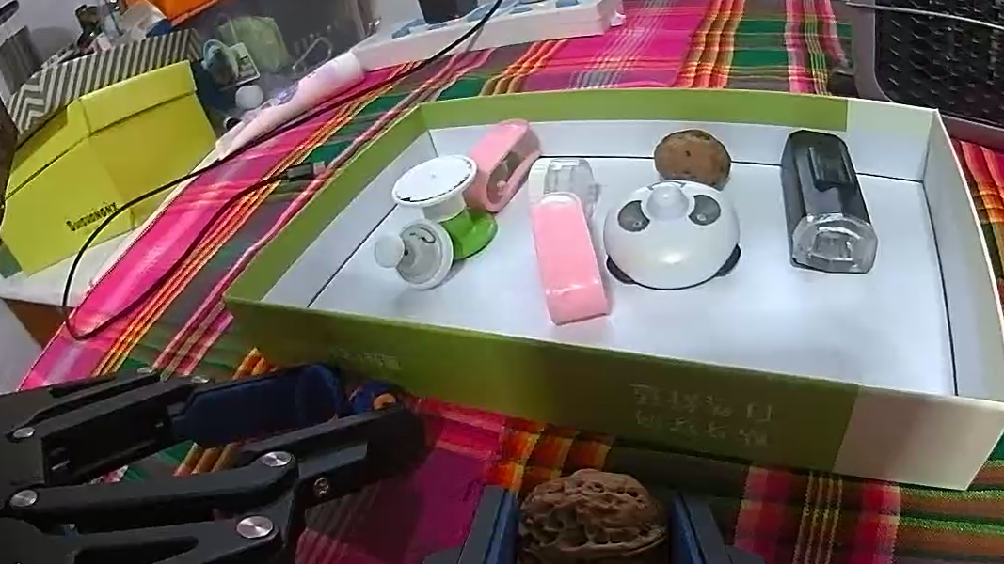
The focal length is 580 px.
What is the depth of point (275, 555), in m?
0.09
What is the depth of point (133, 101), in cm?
34.2
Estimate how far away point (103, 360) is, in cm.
24.6
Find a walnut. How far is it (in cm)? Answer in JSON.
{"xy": [687, 153], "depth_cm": 20.4}
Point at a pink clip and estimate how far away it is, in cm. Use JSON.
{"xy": [562, 234], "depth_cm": 18.0}
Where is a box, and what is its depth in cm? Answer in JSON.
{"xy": [897, 374], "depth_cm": 14.8}
